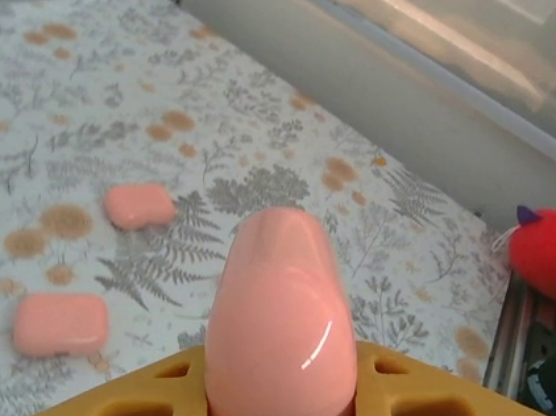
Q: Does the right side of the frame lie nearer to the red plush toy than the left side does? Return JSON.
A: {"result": "yes"}
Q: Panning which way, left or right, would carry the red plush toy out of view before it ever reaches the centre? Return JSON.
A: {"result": "left"}
